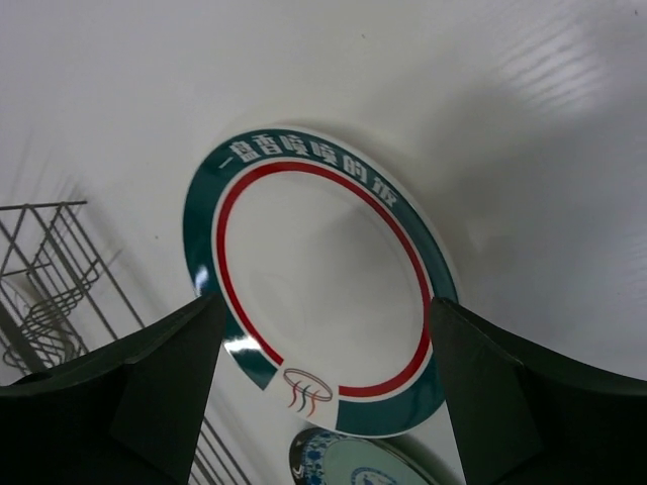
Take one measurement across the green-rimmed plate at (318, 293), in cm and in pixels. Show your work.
Physical span: about 19.5 cm
Opposite edges: (251, 131), (399, 433)
Span in pixels = sqrt((399 - 251)^2 + (433 - 131)^2) = 336 px
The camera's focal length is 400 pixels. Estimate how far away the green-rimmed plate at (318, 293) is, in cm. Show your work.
Depth = focal length * physical span / span in pixels = 400 * 19.5 / 336 = 23.2 cm
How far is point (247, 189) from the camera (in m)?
0.251
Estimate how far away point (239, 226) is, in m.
0.271
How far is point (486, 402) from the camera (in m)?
0.094
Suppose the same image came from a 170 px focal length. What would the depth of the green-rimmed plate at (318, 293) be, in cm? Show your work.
Depth = focal length * physical span / span in pixels = 170 * 19.5 / 336 = 9.9 cm
